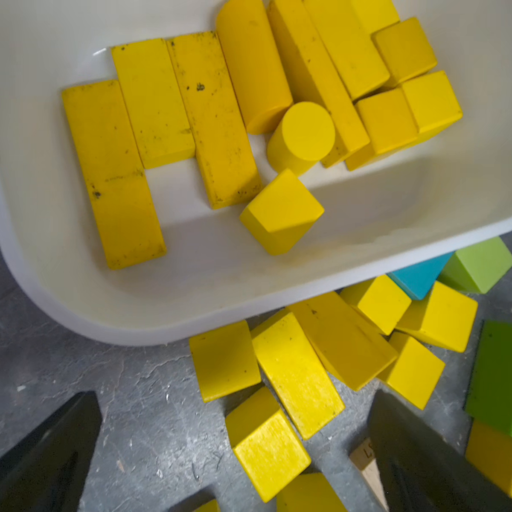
**Question:** Would you need to subtract from the yellow bar at [146, 77]'s x-coordinate to reach the centre's x?
**Answer:** no

**Question:** In a selfie-style mirrored version of this photo, is the yellow bar at [146, 77] on the left side?
**Answer:** no

